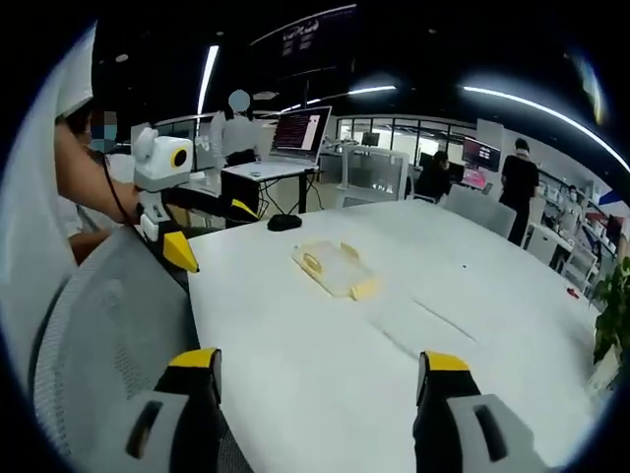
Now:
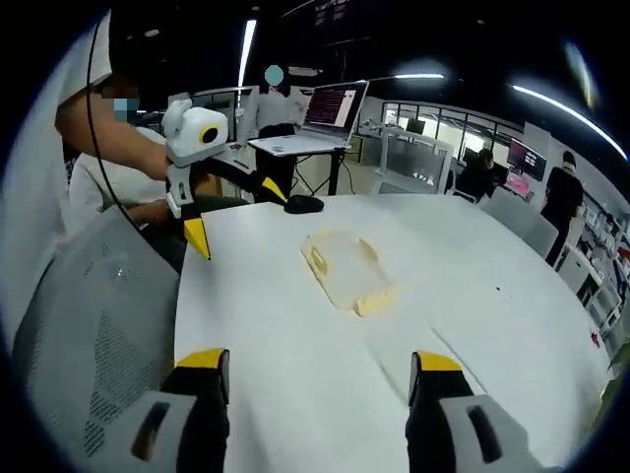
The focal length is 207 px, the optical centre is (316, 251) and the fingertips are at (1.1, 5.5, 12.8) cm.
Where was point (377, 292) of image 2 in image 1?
[363, 281]
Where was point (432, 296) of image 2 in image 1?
[410, 278]
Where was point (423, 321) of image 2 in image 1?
[407, 297]
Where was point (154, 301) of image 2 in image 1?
[165, 318]
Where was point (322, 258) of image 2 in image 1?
[316, 261]
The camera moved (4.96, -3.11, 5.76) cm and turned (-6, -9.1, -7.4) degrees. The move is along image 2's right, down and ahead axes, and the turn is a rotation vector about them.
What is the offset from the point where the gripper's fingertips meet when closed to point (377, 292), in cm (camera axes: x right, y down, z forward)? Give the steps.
In image 1: (363, 281)
Lens distortion: small
Corrected for the turn = (363, 281) rotated by (6, 9.1, 7.4) degrees = (395, 268)
Shift in y = 268 − 292 = -24 px
Pixels from centre = 268 − 251 = 17 px
Depth = (focal length × move down − pixels from centre × move ahead) / shift = (207 × (-3.11) − 17 × 5.76) / (-24) = (-643.77 − 97.92) / (-24) = -741.69 / (-24) = 30.9 cm
Right of the camera ≈ 9.4 cm
Down from the camera ≈ 6.4 cm
From the fingertips = (right, down, depth) − fingertips = (9.4, 6.4, 30.9) − (1.1, 5.5, 12.8) = (8.3, 0.9, 18.1) cm
Is that point where the fingertips would close? no
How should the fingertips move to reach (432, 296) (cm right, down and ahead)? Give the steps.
In image 1: (410, 278)
Lens distortion: too large to triangulate
Depth by eye ≈ 30.7 cm
Right of the camera ≈ 19.7 cm
Down from the camera ≈ 7.6 cm
From the fingertips = (right, down, depth) − fingertips = (19.7, 7.6, 30.7) − (1.1, 5.5, 12.8) = (18.6, 2.1, 17.9) cm
Is that point where the fingertips would close? no
